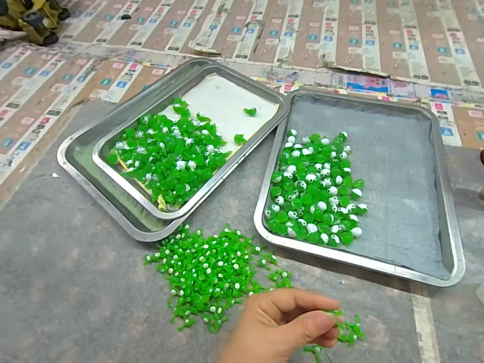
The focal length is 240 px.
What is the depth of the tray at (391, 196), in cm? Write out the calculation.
Endpoints: (254, 209), (465, 263)
Physical span: about 34.6 cm
Span in the image = sqrt((465 - 254)^2 + (263 - 209)^2) = 218 px
Depth = focal length * physical span / span in the image = 240 * 34.6 / 218 = 38.1 cm
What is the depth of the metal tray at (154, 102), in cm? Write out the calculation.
Endpoints: (121, 227), (265, 85)
Physical span: about 36.2 cm
Span in the image = sqrt((265 - 121)^2 + (227 - 85)^2) = 202 px
Depth = focal length * physical span / span in the image = 240 * 36.2 / 202 = 43.0 cm
